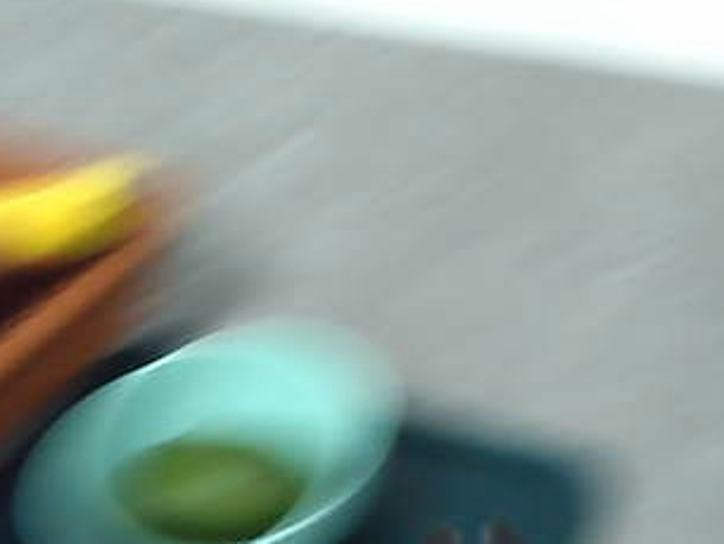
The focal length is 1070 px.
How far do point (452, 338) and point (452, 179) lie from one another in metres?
0.145

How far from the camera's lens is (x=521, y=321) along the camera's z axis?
542mm

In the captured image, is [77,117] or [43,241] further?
[77,117]

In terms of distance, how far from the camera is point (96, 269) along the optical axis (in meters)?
0.518

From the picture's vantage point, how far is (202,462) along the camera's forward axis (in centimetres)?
42.1

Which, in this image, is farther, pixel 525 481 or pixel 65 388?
pixel 65 388

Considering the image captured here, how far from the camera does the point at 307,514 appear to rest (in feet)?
1.306

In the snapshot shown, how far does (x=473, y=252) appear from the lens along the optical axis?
0.593m

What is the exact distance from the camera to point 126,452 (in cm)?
44.9

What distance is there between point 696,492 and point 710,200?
8.61 inches

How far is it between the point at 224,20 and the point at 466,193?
0.313 m

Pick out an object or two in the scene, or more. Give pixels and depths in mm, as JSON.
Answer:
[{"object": "dark green avocado", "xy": [210, 485], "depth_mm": 415}]

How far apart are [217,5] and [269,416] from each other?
496 mm

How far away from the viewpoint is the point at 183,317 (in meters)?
0.583

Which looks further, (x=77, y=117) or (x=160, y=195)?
(x=77, y=117)

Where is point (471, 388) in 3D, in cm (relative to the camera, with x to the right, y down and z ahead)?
(5.2, 5.6, 50.9)

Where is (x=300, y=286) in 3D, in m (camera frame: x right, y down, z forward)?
(-0.033, 0.008, 0.590)

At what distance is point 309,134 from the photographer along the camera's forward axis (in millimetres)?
715
